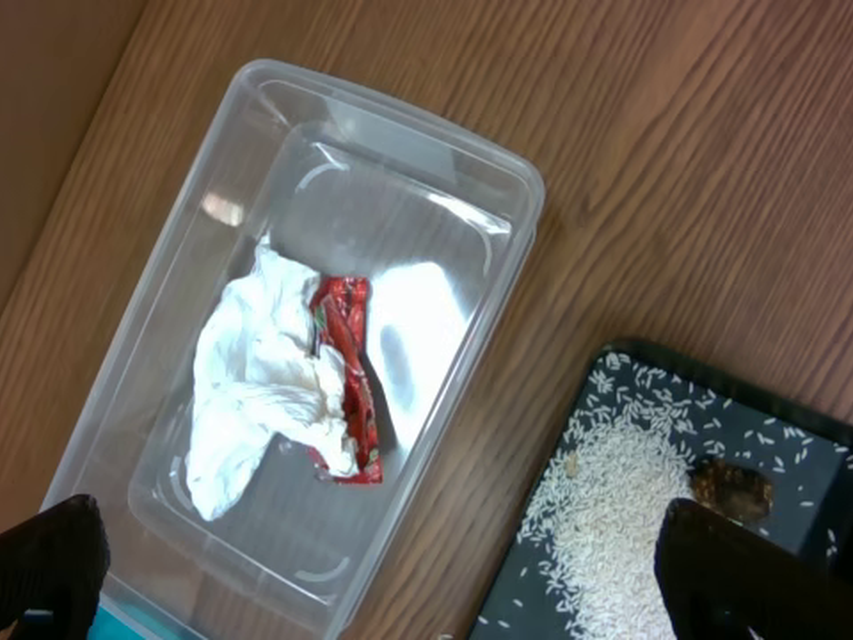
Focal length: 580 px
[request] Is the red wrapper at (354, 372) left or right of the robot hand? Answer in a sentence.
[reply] To center on the red wrapper at (354, 372), the arm must translate left.
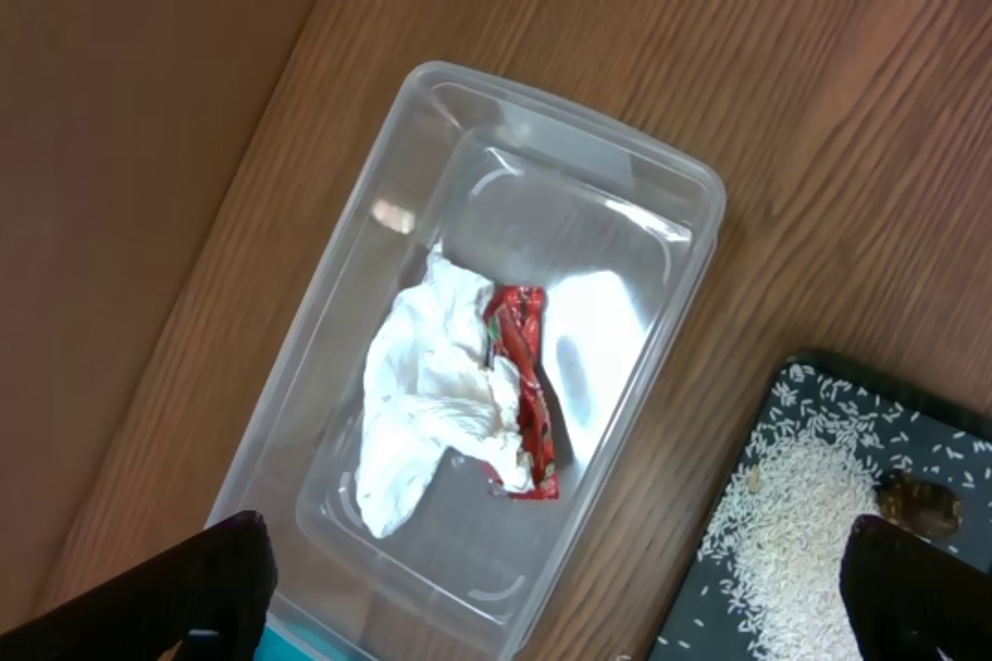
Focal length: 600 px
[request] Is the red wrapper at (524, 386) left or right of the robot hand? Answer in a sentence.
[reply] To center on the red wrapper at (524, 386), the arm must translate left.
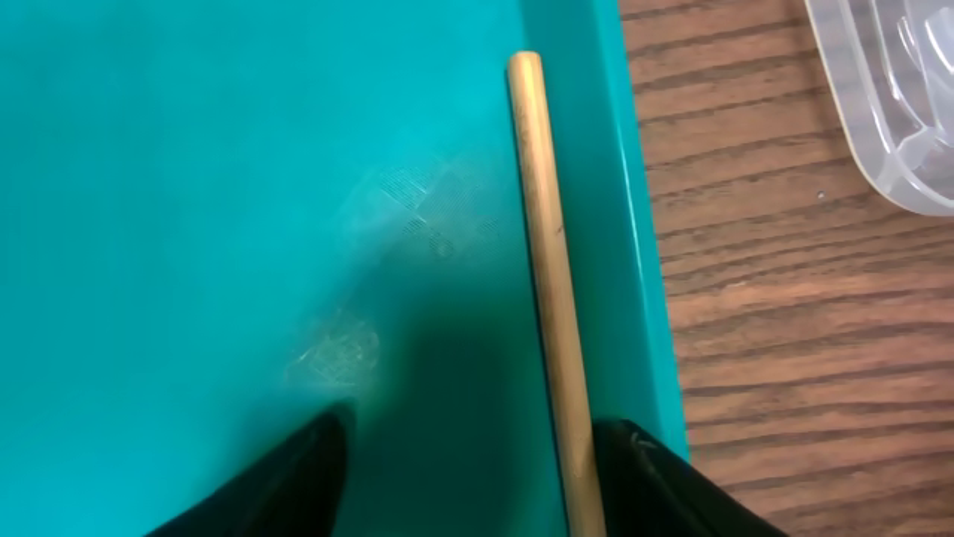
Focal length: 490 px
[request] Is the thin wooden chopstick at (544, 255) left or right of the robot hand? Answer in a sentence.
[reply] To center on the thin wooden chopstick at (544, 255), the arm must translate right.
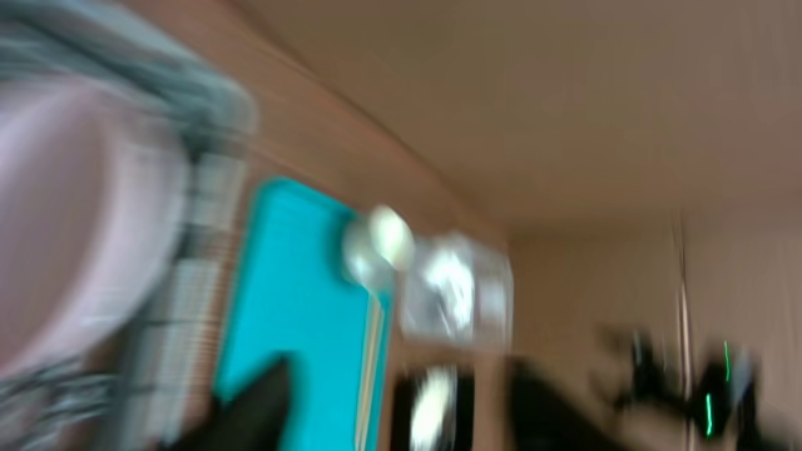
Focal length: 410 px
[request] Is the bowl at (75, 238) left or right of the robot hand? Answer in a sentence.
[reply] To center on the bowl at (75, 238), the arm must translate left.
